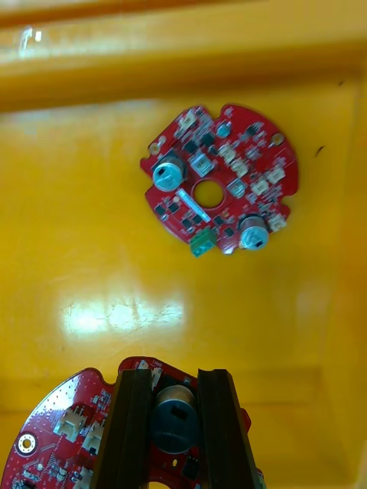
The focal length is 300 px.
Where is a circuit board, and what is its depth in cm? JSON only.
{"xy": [251, 163], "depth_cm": 17.2}
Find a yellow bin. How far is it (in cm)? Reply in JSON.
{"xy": [82, 258], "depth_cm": 21.6}
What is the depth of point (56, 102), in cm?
17.1
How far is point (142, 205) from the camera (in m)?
0.197
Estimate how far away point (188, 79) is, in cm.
16.2
